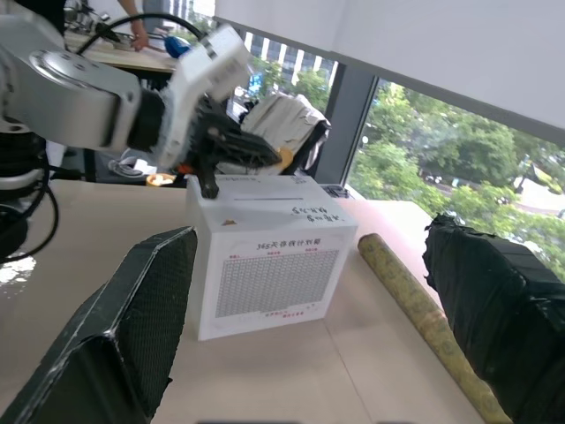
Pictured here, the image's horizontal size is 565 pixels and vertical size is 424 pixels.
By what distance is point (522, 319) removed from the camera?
0.210 ft

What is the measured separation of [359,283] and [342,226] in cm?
19.7

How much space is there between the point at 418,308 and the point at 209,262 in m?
0.309

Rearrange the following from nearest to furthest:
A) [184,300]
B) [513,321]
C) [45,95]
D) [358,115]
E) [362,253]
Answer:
[513,321], [184,300], [45,95], [362,253], [358,115]

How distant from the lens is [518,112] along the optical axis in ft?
2.036

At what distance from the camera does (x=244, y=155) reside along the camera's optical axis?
341mm

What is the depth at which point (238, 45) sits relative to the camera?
26.8cm

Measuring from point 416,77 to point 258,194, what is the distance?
1.926 feet

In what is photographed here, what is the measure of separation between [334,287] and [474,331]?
0.365 m

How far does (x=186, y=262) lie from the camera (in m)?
0.092

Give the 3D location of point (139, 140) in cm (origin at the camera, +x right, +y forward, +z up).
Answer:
(-11.4, 29.4, 5.6)

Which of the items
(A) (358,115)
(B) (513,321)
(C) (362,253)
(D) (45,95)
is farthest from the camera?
(A) (358,115)

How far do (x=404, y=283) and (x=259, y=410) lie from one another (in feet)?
0.934

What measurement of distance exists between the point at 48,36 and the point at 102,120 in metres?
0.075

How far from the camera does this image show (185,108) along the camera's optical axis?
275 millimetres

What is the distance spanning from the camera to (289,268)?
1.248 ft

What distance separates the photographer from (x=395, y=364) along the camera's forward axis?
422 mm

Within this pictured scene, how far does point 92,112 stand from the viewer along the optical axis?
25.4 cm

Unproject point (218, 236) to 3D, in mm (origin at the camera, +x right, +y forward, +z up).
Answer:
(-51, 323, -27)

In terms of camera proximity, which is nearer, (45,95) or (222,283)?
(45,95)

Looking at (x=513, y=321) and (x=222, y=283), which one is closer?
(x=513, y=321)

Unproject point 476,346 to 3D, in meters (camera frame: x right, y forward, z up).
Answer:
(0.046, 0.076, -0.032)
